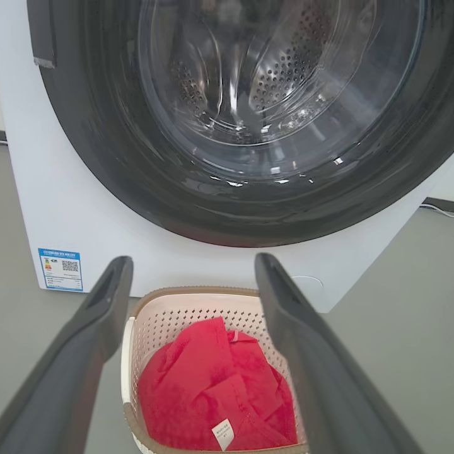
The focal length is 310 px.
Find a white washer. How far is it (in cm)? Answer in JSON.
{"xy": [88, 227], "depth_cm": 49.6}
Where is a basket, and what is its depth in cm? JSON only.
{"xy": [178, 306], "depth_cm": 51.1}
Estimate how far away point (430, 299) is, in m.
0.79
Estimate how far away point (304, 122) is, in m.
0.42
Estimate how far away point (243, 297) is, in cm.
52.8
